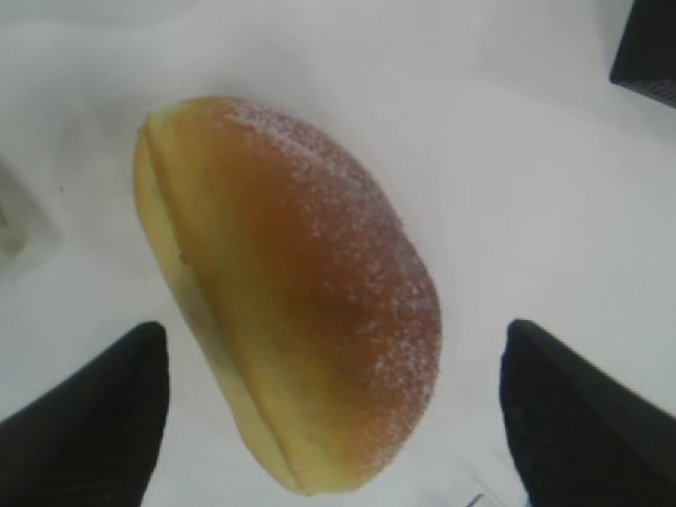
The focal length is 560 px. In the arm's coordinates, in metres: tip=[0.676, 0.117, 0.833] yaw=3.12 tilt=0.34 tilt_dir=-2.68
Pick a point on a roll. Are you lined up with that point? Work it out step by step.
Roll: at (290, 299)
Going straight down, the gripper lands at: (330, 353)
Gap right in the picture: about -0.008 m
Gap up in the picture: about 0.013 m
Picture right, in the arm's axes = (cos(yaw), sin(yaw)) = (cos(3.12), sin(3.12)) = (-1.000, 0.022)
Picture up, in the arm's axes = (-sin(yaw), cos(yaw)) = (-0.022, -1.000)
Move = gap right * picture right + gap up * picture up = -0.008 * (-1.000, 0.022) + 0.013 * (-0.022, -1.000) = (0.008, -0.013) m
Goal = tip + move = (0.676, 0.117) + (0.008, -0.013) = (0.684, 0.104) m
Length of the move = sqrt(0.008^2 + (-0.013)^2) = 0.015 m
Lined up (within 0.02 m)? 0.015 < 0.02, so yes
